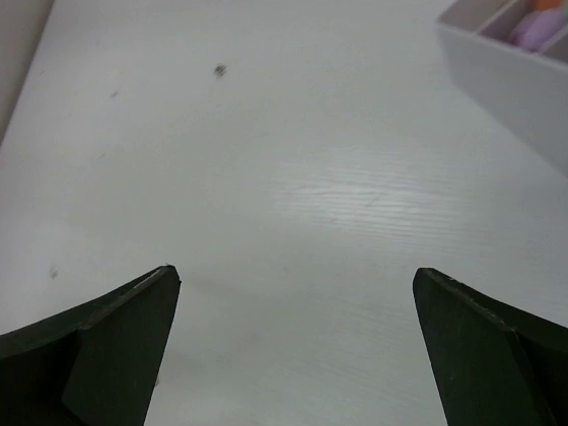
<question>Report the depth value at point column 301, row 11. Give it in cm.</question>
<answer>Roughly 46.2 cm.</answer>
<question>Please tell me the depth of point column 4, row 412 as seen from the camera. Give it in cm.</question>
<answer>Roughly 6.3 cm.</answer>
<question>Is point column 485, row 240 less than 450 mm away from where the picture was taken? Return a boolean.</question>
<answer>True</answer>
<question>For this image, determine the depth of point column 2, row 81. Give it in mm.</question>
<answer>Roughly 763 mm.</answer>
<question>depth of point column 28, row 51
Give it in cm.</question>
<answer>Roughly 79.8 cm.</answer>
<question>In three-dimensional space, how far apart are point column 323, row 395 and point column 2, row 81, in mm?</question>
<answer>Roughly 817 mm.</answer>
